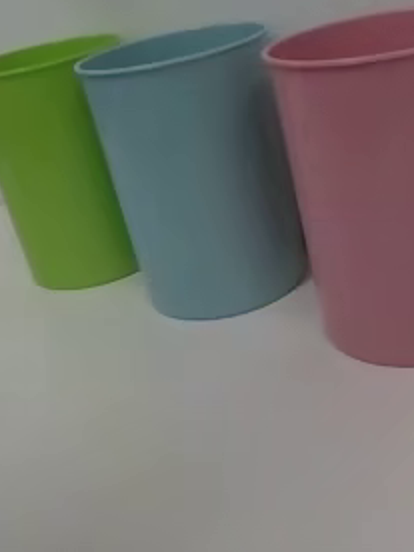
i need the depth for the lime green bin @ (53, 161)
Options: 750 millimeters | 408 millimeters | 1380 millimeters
750 millimeters

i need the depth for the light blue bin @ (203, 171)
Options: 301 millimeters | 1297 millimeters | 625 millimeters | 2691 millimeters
625 millimeters

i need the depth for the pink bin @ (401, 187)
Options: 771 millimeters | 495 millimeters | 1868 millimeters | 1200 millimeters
495 millimeters

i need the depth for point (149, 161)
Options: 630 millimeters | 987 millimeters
630 millimeters

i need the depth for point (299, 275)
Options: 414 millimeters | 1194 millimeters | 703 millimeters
703 millimeters

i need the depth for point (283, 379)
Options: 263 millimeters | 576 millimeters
576 millimeters

